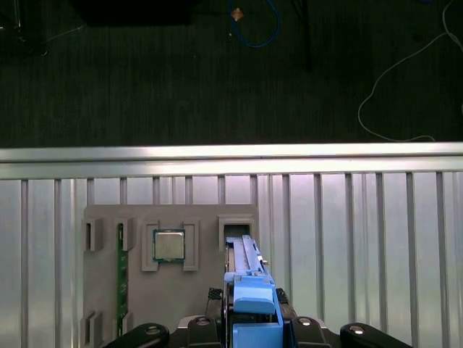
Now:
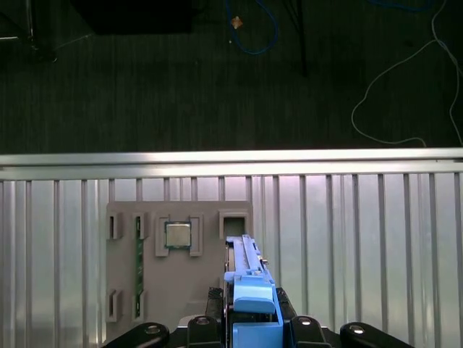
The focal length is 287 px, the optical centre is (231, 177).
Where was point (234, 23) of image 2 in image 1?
[234, 15]
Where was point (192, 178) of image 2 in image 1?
[186, 177]
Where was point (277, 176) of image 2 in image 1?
[287, 175]
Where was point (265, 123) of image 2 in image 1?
[267, 120]
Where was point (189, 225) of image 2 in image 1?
[183, 234]
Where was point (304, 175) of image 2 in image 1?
[320, 174]
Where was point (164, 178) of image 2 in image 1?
[153, 177]
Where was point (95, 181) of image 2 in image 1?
[71, 181]
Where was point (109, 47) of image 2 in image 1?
[103, 40]
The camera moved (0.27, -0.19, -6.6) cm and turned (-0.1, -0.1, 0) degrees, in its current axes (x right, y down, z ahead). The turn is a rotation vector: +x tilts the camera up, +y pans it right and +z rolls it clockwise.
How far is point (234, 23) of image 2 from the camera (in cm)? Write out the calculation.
Match in image 1: (234, 15)
Lens distortion: small
With the camera's turn undone = (234, 15) rotated by (0.1, 0.1, 0) degrees = (235, 14)
Shift in y = 14 - 23 = -9 px, too small to triangulate
Depth ~ 125.6 cm
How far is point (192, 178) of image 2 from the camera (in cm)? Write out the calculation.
Match in image 1: (186, 177)
Lens distortion: small
With the camera's turn undone = (186, 177) rotated by (0.1, 0.1, 0) degrees = (187, 176)
Shift in x = 187 - 192 = -5 px, too small to triangulate
Depth ~ 41.5 cm
